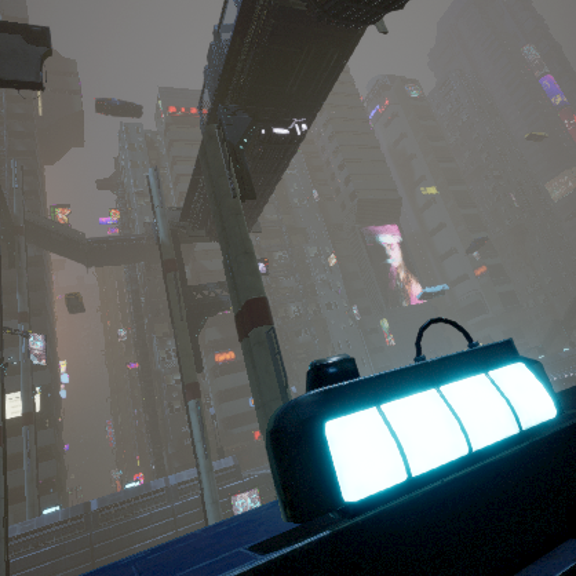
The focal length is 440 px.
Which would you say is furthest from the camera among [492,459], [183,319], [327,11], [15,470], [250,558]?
[15,470]

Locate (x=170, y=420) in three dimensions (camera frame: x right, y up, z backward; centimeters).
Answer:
(-1278, -1444, -5124)

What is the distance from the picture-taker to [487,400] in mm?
1787

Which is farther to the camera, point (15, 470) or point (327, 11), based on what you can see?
point (15, 470)

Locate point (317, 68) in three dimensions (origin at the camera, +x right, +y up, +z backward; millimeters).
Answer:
(1407, 10190, -19534)

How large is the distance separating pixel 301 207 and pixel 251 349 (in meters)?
55.6

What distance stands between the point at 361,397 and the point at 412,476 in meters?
0.31

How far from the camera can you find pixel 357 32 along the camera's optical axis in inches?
713

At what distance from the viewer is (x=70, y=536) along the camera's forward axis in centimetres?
3596

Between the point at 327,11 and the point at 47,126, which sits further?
the point at 47,126

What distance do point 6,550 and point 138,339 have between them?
30875mm

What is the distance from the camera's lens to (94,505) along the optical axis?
3752cm

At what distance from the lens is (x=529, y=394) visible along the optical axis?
73.2 inches

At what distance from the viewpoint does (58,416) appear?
182ft

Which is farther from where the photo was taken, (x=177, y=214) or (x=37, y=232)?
(x=37, y=232)

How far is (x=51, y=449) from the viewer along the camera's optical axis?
1900 inches

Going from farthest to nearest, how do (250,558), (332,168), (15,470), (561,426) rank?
(332,168)
(15,470)
(561,426)
(250,558)

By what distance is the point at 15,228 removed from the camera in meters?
44.9

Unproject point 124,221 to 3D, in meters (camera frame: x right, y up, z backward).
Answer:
(-21.43, 9.12, -59.64)

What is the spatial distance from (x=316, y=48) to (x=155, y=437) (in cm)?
4541

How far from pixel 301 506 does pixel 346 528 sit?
166mm

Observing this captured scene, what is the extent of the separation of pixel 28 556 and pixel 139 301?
92.1 ft

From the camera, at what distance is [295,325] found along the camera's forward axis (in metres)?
62.4
